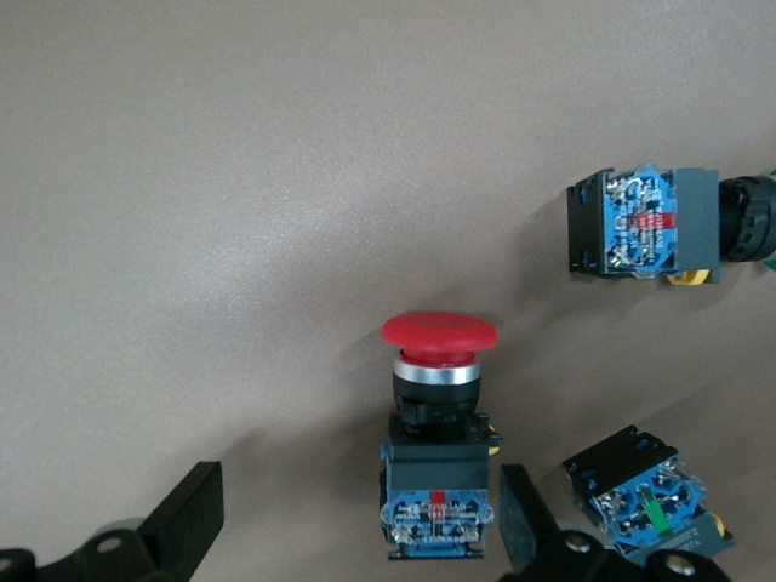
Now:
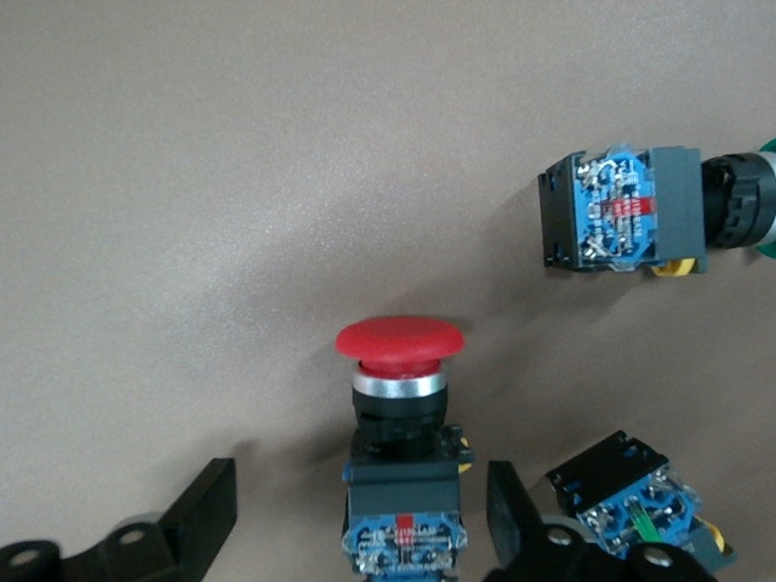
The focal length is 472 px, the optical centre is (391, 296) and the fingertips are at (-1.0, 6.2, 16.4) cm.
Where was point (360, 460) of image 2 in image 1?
[399, 440]
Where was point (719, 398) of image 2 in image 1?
[725, 398]
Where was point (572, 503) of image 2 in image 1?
[588, 488]
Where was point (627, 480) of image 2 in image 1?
[639, 469]
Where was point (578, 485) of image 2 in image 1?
[593, 472]
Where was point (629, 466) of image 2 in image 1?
[641, 456]
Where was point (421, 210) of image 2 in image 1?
[458, 215]
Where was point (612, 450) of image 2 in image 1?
[625, 442]
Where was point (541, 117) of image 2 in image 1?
[571, 134]
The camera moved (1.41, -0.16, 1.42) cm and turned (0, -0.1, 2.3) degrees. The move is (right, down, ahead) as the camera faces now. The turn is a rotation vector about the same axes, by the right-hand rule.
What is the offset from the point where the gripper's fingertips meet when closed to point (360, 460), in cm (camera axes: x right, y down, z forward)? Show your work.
Same point in image 1: (399, 440)
Lens distortion: small
With the camera's turn undone = (399, 440) rotated by (0, 0.1, -2.3) degrees = (406, 440)
Shift in x = 406 - 360 = 46 px
Pixels from centre = 406 - 391 = 15 px
Depth = (focal length * move right - pixels from centre * move ahead) / shift = (472 * 1.41 - 15 * 1.42) / 46 = (665.52 - 21.3) / 46 = 644.22 / 46 = 14.0 cm
Right of the camera = (x - centre x) * depth / focal length = (360 - 391) * 14.0 / 472 = -0.9 cm
Down from the camera = (y - centre y) * depth / focal length = (460 - 296) * 14.0 / 472 = 4.9 cm
From the fingertips = (right, down, depth) - fingertips = (-0.9, 4.9, 14.0) - (-1.0, 6.2, 16.4) = (0.1, -1.3, -2.4) cm
Would closing now pinch that exact spot? maybe
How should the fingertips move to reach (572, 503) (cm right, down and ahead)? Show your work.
Same point in image 1: (588, 488)
Lens distortion: small
With the camera's turn undone = (588, 488) rotated by (0, 0.1, -2.3) degrees = (597, 480)
Shift in x = 597 - 572 = 25 px
Pixels from centre = 597 - 391 = 206 px
Depth = (focal length * move right - pixels from centre * move ahead) / shift = (472 * 1.41 - 206 * 1.42) / 25 = (665.52 - 292.52) / 25 = 373 / 25 = 14.9 cm
Right of the camera = (x - centre x) * depth / focal length = (572 - 391) * 14.9 / 472 = 5.7 cm
Down from the camera = (y - centre y) * depth / focal length = (503 - 296) * 14.9 / 472 = 6.5 cm
From the fingertips = (right, down, depth) - fingertips = (5.7, 6.5, 14.9) - (-1.0, 6.2, 16.4) = (6.7, 0.3, -1.5) cm
Would closing now pinch that exact spot? no
